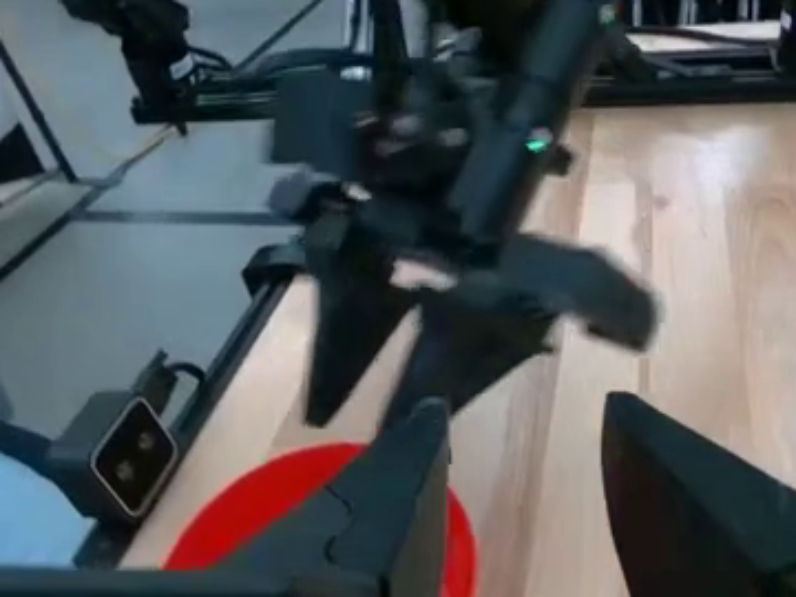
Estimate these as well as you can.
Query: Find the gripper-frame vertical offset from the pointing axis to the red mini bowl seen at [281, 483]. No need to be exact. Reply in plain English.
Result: Roughly 0.12 meters down.
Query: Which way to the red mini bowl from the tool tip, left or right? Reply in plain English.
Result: The answer is left.
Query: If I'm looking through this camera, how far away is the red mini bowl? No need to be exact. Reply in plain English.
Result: Close to 0.30 meters.
